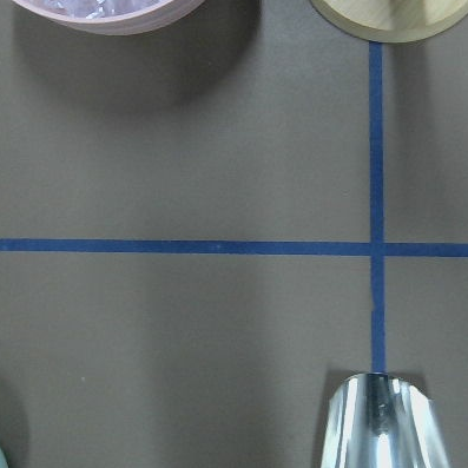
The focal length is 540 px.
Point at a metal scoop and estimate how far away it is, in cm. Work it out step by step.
Position in the image: (382, 443)
Endpoints: (325, 432), (439, 432)
Span in pixels = 439 - 325 = 114 px
Physical span ≈ 7.9 cm
Distance from the camera = focal length * physical span / span in pixels = 540 * 7.9 / 114 = 37.4 cm
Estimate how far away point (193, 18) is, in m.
0.437
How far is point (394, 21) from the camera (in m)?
0.411
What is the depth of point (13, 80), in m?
0.447
